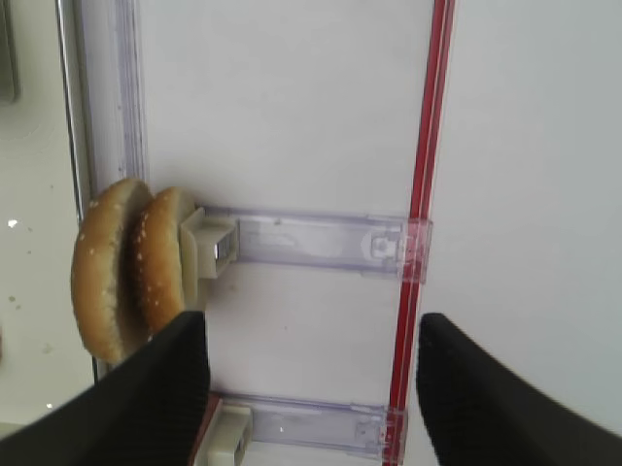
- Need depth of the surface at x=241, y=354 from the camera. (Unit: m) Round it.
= 0.30
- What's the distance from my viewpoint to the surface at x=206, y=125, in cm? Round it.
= 26
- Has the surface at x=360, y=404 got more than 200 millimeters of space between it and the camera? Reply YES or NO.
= YES
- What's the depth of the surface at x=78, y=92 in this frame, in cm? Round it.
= 26
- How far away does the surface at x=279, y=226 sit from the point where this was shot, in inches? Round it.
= 11
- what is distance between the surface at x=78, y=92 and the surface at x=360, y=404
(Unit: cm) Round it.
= 25
